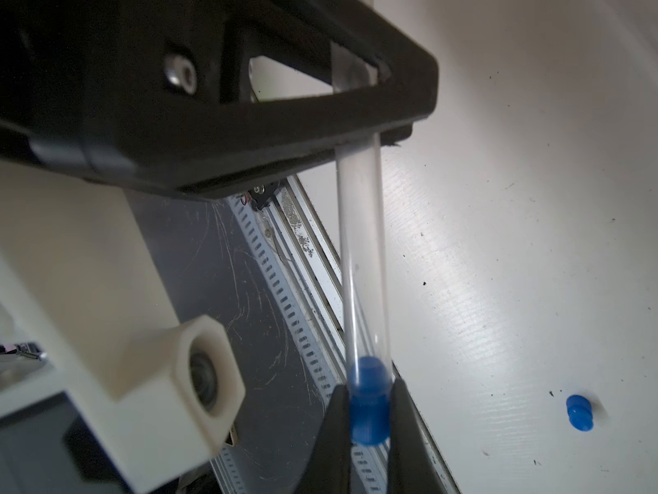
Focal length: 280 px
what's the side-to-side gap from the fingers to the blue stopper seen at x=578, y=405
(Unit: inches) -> With respect to the gripper tips, the lateral displacement of the blue stopper seen at x=578, y=405 is 6.3 inches to the right.
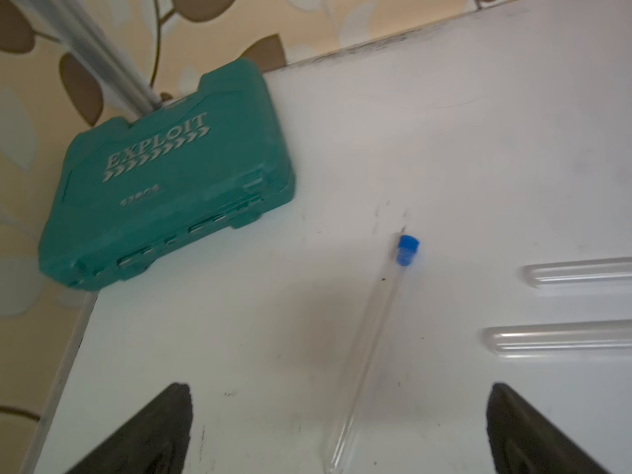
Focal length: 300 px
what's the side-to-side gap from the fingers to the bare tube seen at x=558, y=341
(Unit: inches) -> With respect to the gripper tips, the lateral displacement of the bare tube seen at x=558, y=341 is 5.5 inches to the right.
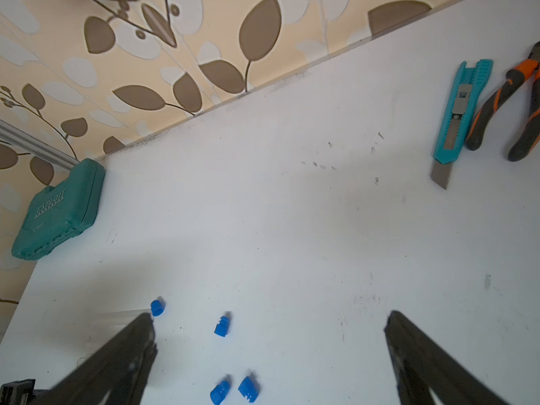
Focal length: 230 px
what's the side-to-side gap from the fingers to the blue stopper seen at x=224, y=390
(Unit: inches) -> With respect to the gripper tips, the lateral displacement of the blue stopper seen at x=224, y=390 is 1.9 inches to the left.
